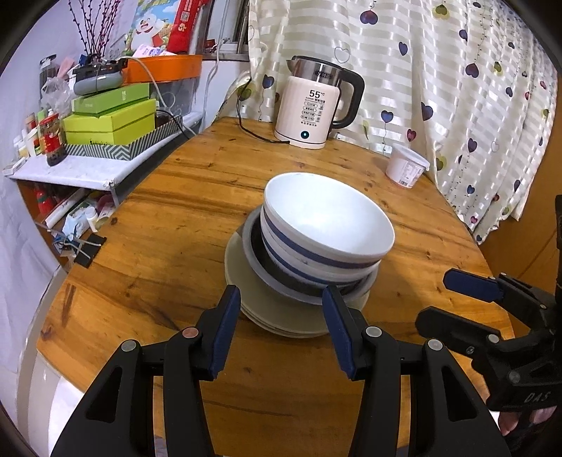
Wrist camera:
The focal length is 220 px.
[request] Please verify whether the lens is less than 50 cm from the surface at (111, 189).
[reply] yep
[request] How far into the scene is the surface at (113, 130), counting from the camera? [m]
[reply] 0.307 m
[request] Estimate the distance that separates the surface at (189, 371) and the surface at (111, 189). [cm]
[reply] 40.5 cm
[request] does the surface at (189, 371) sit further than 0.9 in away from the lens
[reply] yep
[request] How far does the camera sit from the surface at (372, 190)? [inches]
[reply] 17.0 in
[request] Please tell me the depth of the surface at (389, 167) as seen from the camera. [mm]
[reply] 505 mm
